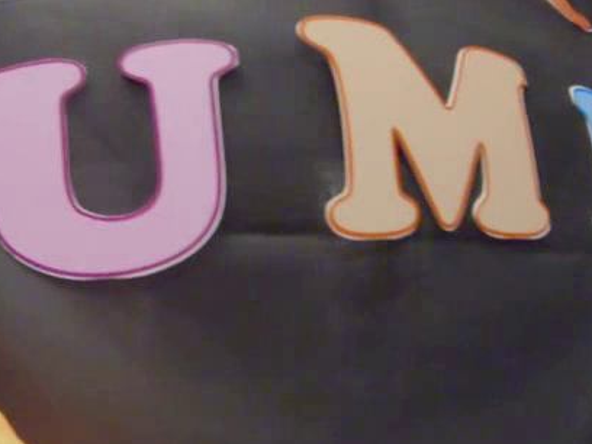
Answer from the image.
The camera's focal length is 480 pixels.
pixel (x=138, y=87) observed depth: 0.51 meters
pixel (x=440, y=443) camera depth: 0.53 meters
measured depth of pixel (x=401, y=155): 0.55 meters
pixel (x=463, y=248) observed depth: 0.56 meters
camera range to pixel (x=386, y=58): 0.57 meters
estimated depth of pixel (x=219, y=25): 0.54 meters
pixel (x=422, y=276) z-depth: 0.55 meters
